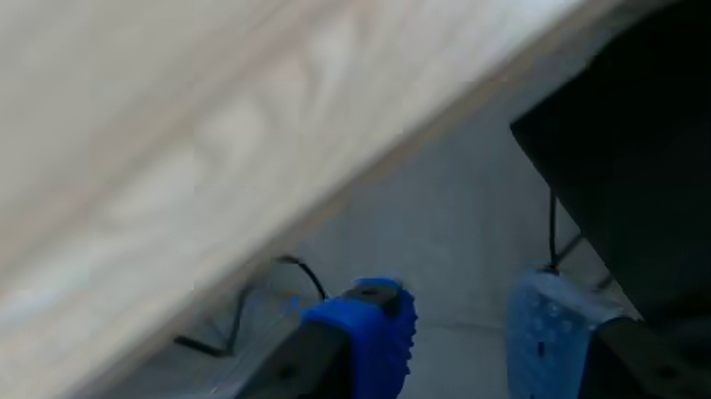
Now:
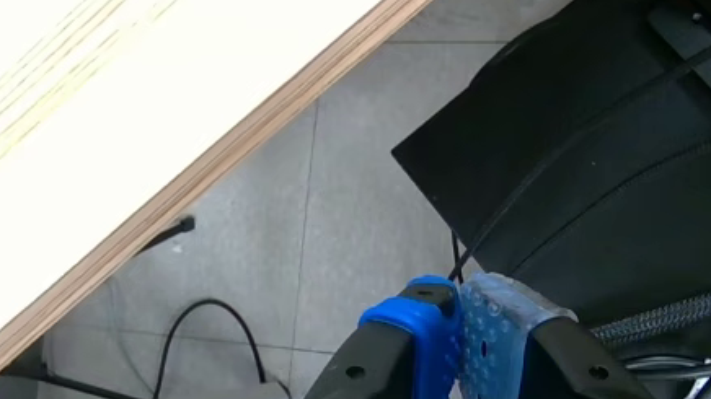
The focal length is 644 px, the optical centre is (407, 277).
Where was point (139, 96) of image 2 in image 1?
[350, 76]
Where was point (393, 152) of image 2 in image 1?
[512, 127]
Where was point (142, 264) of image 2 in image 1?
hidden
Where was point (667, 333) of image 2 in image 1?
out of view
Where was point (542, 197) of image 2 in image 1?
[666, 182]
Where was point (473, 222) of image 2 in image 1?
[593, 205]
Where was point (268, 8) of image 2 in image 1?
out of view
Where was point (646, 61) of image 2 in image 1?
out of view
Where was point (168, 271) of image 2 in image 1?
hidden
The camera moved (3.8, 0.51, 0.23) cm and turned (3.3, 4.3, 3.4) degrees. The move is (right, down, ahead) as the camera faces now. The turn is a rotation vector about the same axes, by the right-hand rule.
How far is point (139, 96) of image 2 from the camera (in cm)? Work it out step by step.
Same point in image 1: (350, 76)
Lens distortion: small
Corrected for the turn = (350, 76) rotated by (-3.3, -4.3, -3.4) degrees = (291, 119)
Shift in x = 291 - 139 = 152 px
Pixels from centre = 291 - 407 = -116 px
Depth = (focal length * move right - pixels from centre * move ahead) / shift = (644 * 3.8 - (-116) * 0.23) / 152 = (2447.2 - (-26.68)) / 152 = 2473.88 / 152 = 16.3 cm
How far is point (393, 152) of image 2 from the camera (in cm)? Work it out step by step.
Same point in image 1: (512, 127)
Lens distortion: small
Corrected for the turn = (512, 127) rotated by (-3.3, -4.3, -3.4) degrees = (454, 162)
Shift in x = 454 - 393 = 61 px
Pixels from centre = 454 - 407 = 47 px
Depth = (focal length * move right - pixels from centre * move ahead) / shift = (644 * 3.8 - 47 * 0.23) / 61 = (2447.2 - 10.81) / 61 = 2436.39 / 61 = 39.9 cm
